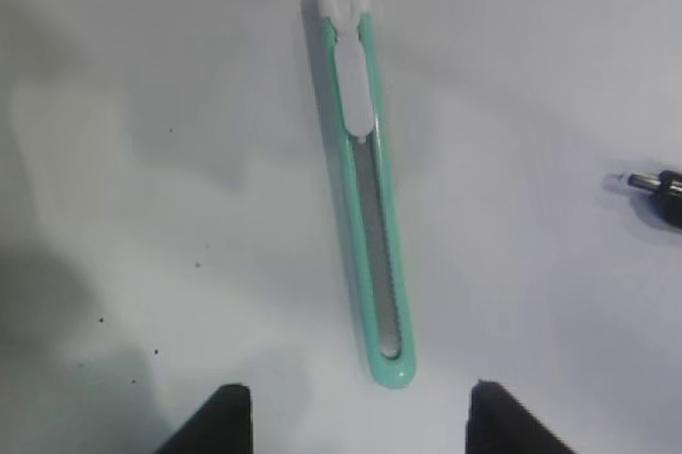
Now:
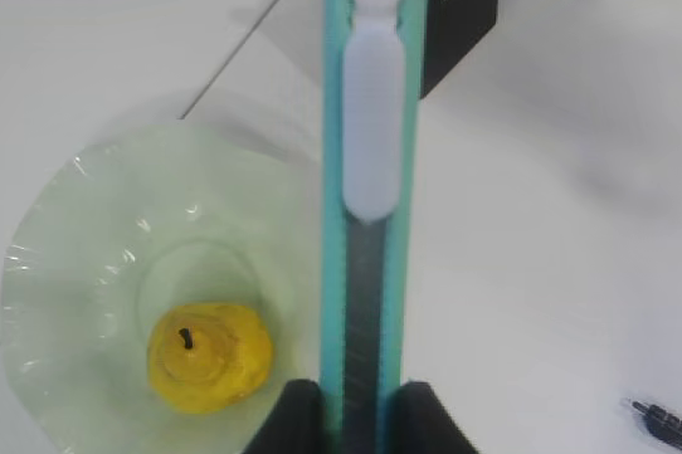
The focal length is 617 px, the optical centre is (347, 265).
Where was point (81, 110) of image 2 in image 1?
out of view
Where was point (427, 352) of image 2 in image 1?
[245, 197]
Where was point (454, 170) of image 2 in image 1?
out of view
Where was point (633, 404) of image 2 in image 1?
[629, 181]
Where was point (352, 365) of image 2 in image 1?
moved
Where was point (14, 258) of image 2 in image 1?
out of view
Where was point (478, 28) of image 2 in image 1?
out of view
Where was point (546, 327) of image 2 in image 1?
[446, 86]
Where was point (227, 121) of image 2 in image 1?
out of view
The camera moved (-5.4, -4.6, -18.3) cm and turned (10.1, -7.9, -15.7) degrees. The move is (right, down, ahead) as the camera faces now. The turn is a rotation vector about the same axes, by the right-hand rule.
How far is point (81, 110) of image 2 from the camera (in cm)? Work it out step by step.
In image 1: out of view, so can't triangulate
Depth ≈ 46.1 cm
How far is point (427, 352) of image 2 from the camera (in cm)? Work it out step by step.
In image 1: (245, 197)
Lens distortion: small
Corrected for the turn = (245, 197) rotated by (-10.1, 7.9, 15.7) degrees = (338, 292)
Parallax in x = 338 - 427 = -89 px
Pixels from centre = 338 - 347 = -9 px
Depth = (focal length * move right - pixels from centre * move ahead) / parallax = (617 * (-5.4) - (-9) * (-18.3)) / (-89) = (-3331.8 - 164.7) / (-89) = -3496.5 / (-89) = 39.3 cm
